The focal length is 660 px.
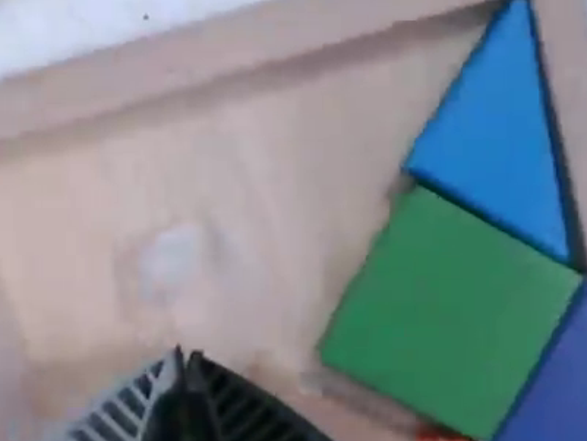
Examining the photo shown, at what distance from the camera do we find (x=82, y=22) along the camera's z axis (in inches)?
4.53

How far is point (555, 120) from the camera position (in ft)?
0.40

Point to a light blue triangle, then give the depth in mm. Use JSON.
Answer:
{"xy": [499, 145], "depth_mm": 119}

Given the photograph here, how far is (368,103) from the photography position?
0.12 m

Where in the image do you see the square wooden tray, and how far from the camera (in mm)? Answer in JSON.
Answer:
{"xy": [201, 46], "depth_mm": 113}

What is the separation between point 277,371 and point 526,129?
0.201 ft

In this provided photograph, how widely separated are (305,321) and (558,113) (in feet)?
0.19

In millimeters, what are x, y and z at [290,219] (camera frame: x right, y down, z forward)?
(-1, 0, 121)

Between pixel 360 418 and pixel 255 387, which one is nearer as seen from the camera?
pixel 255 387

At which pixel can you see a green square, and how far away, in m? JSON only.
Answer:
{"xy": [448, 314], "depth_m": 0.120}

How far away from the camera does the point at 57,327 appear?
11.6 centimetres

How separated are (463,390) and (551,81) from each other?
56 millimetres

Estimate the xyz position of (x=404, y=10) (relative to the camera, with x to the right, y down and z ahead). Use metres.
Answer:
(0.018, -0.035, 0.116)

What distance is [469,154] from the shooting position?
4.67 inches

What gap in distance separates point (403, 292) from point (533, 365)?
2.8 cm

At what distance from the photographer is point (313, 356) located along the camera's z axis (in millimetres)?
124

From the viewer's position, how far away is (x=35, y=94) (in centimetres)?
10.9

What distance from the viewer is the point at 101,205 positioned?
0.380 feet
